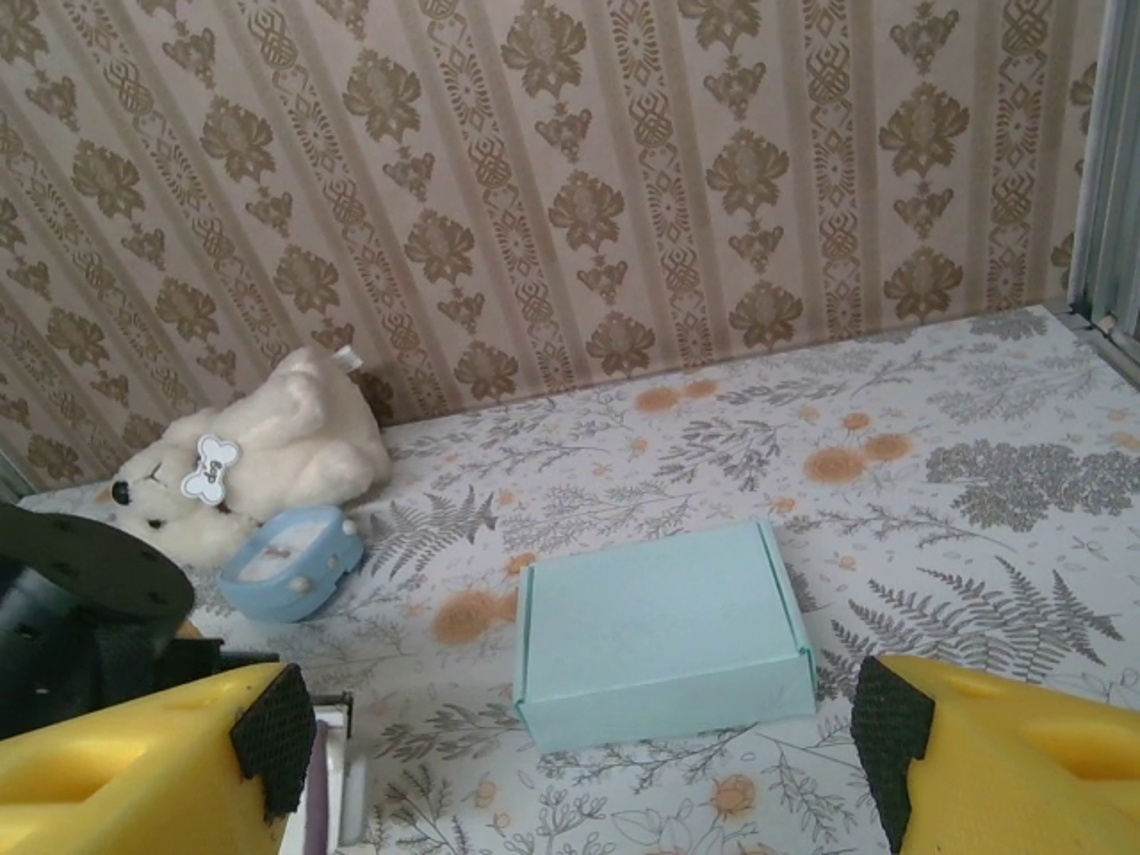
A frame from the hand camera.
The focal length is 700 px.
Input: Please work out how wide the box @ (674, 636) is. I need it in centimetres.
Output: approx. 15.1 centimetres
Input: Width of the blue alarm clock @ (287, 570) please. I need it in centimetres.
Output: approx. 9.8 centimetres
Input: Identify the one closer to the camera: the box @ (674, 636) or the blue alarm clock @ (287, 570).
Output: the box
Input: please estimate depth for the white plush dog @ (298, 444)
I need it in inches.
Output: approx. 22.5 inches
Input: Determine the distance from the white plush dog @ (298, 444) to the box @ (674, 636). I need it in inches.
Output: approx. 14.2 inches
